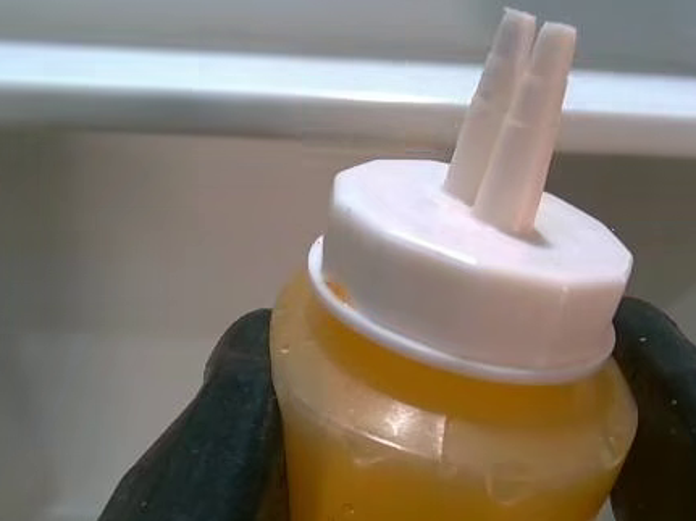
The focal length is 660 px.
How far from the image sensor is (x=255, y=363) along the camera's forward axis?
7.1cm

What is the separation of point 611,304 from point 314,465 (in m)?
0.03

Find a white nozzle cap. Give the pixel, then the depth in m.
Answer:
(473, 279), 0.056 m

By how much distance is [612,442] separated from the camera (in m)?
0.07

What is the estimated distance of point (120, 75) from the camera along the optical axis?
0.14m

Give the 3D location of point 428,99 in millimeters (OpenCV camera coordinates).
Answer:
(16, -32, 133)

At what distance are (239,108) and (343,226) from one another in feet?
0.26

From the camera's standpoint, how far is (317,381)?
6.4cm

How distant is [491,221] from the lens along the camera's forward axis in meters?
0.06

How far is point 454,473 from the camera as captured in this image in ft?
0.19

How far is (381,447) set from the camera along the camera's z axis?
5.9cm

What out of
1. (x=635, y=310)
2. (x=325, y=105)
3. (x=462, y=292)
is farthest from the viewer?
(x=325, y=105)

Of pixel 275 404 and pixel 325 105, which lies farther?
pixel 325 105

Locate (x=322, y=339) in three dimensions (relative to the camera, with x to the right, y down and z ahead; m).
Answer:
(-0.003, 0.008, 0.067)

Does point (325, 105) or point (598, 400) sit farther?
point (325, 105)

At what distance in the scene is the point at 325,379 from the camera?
2.52 inches
